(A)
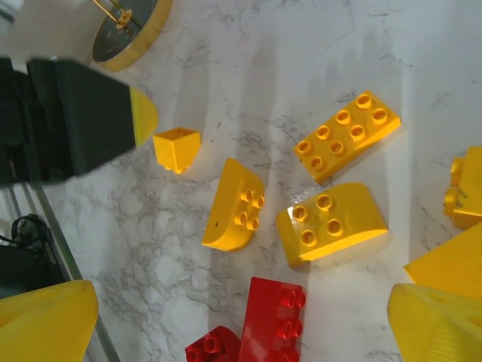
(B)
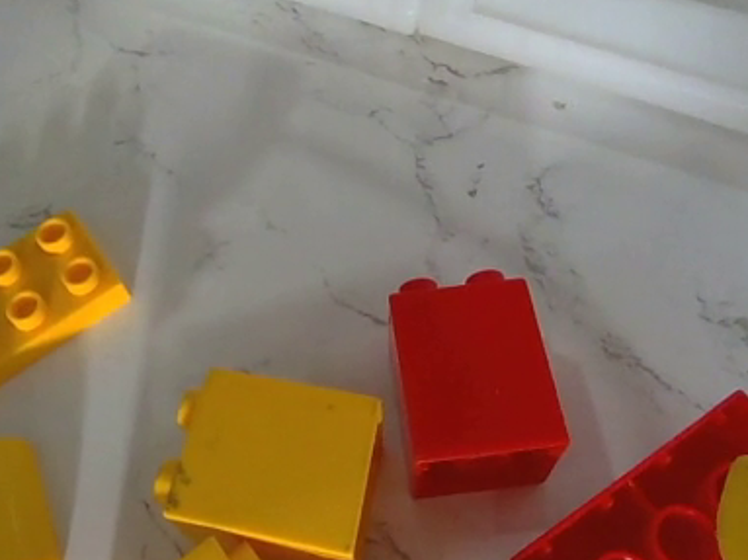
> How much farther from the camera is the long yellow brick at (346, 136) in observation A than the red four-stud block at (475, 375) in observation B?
3.0 centimeters
